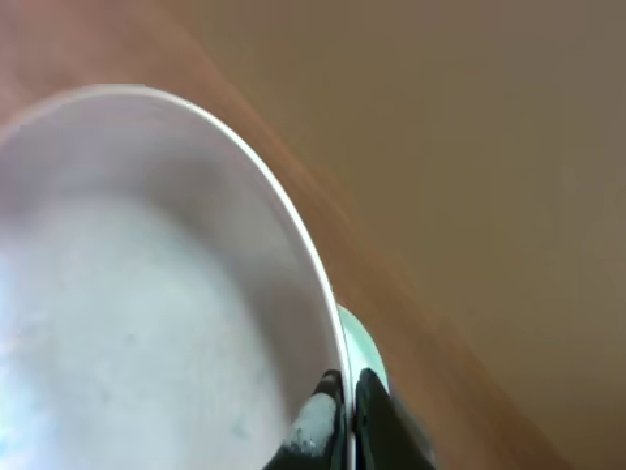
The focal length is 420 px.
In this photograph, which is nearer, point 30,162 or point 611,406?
point 30,162

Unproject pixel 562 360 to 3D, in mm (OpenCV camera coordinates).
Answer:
(383, 193, 614)

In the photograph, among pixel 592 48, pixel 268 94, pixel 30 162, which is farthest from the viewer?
pixel 268 94

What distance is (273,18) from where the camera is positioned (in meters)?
0.524

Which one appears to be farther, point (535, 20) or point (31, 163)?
point (535, 20)

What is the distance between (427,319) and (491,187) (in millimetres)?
232

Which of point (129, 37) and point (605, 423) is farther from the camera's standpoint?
point (605, 423)

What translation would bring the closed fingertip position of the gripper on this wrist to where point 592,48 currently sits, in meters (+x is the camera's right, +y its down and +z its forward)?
(0.276, -0.224, 0.308)

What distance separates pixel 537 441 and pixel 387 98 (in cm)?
63.1

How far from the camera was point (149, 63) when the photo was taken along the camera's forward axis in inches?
19.78

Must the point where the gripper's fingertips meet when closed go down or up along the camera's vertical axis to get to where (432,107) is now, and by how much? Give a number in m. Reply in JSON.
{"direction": "up", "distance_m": 0.189}

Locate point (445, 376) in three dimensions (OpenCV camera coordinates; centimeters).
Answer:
(19.5, 20.8, 60.5)

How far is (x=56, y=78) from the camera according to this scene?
41.3 cm

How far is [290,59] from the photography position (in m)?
0.544

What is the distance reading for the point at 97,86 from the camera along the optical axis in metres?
0.439

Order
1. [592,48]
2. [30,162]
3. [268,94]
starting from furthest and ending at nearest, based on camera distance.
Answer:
1. [268,94]
2. [592,48]
3. [30,162]

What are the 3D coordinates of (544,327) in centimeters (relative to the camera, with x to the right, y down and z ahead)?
(34.3, 13.6, 59.7)

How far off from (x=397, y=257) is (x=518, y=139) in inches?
9.71

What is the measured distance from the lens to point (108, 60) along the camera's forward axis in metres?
0.465

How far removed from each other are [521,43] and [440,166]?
167 mm

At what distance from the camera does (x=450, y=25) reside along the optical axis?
17.55 inches

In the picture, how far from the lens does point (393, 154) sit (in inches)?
21.86

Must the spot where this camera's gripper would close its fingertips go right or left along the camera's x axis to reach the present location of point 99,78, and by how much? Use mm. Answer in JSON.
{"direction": "left", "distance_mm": 223}

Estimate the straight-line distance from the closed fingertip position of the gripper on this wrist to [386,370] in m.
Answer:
0.461

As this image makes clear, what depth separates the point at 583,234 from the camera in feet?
1.649

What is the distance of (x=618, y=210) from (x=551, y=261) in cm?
10.5

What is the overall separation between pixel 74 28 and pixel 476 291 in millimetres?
594
